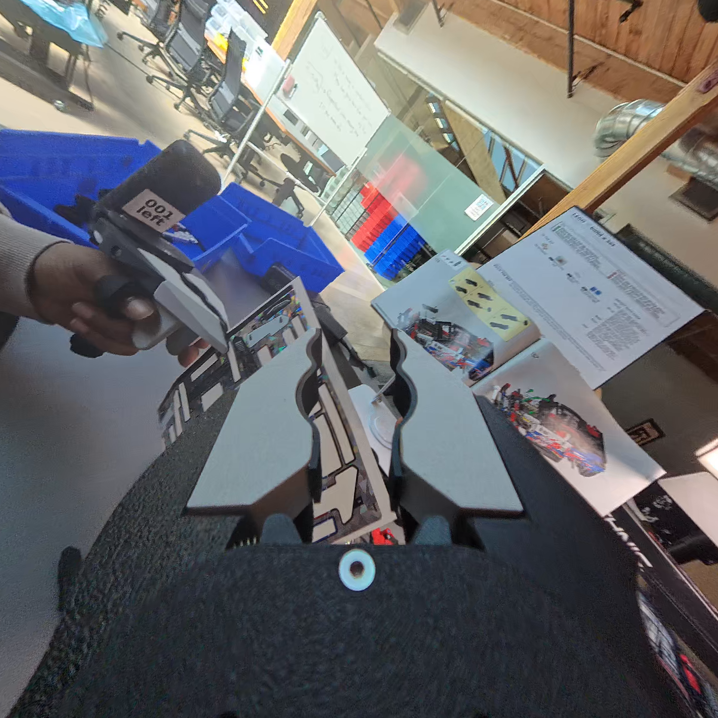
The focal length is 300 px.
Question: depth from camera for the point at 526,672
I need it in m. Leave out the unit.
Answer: 0.040

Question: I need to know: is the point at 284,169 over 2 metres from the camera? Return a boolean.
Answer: true

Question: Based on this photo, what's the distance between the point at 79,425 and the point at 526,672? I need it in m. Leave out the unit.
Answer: 0.372

